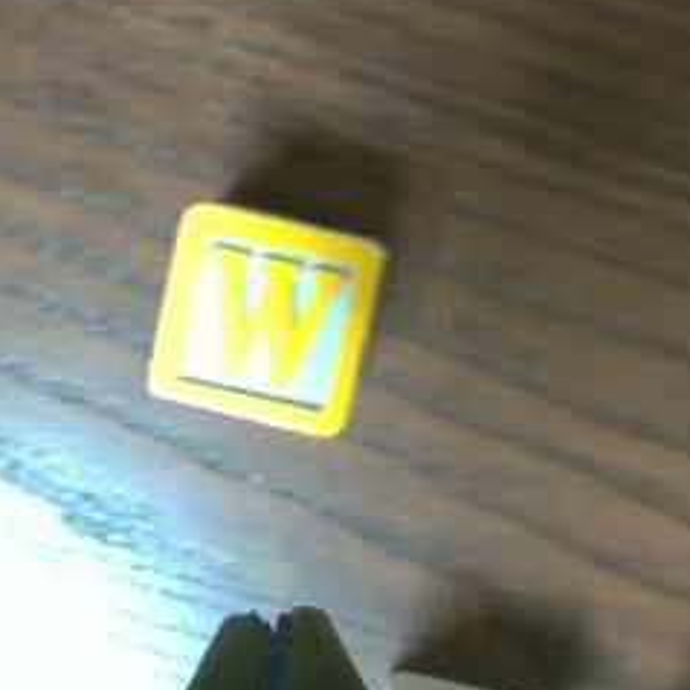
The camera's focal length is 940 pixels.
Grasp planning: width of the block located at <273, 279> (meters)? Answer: about 0.030 meters
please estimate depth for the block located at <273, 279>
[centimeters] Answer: about 14.0 centimeters
